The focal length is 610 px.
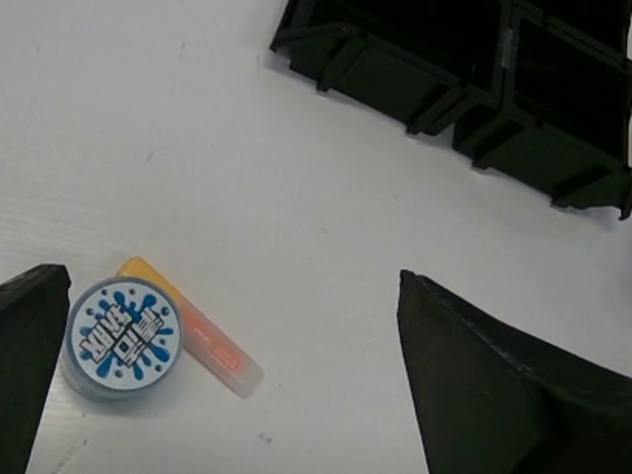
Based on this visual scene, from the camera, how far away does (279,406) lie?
41.6cm

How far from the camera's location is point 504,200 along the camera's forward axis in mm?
564

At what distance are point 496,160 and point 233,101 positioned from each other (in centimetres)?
23.9

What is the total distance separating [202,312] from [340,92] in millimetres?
235

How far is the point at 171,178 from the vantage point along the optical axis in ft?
1.43

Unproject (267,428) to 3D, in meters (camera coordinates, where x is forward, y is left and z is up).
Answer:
(0.408, 0.033, -0.127)

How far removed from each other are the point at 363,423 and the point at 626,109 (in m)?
0.40

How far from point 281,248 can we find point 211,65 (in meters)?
0.16

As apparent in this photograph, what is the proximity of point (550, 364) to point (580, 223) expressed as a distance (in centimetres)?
54.7

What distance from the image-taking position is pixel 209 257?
429 mm

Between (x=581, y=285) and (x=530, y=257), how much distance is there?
5.7cm

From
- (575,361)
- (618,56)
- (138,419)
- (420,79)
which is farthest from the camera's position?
(618,56)

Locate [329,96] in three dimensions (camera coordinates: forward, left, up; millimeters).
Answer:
(520, -10, 120)

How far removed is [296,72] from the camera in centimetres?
51.5

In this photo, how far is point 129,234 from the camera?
40.9 cm

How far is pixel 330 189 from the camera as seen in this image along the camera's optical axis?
0.49 metres

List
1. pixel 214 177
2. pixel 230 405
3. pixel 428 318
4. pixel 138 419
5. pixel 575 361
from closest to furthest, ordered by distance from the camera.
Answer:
pixel 575 361 → pixel 428 318 → pixel 138 419 → pixel 230 405 → pixel 214 177

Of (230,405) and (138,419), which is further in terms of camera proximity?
(230,405)

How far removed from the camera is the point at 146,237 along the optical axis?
0.41 meters

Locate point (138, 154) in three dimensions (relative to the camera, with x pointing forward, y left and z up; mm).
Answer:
(431, 129, 60)

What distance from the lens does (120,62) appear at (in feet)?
1.47

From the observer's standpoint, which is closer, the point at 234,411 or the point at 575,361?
the point at 575,361

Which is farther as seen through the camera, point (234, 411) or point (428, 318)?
point (234, 411)
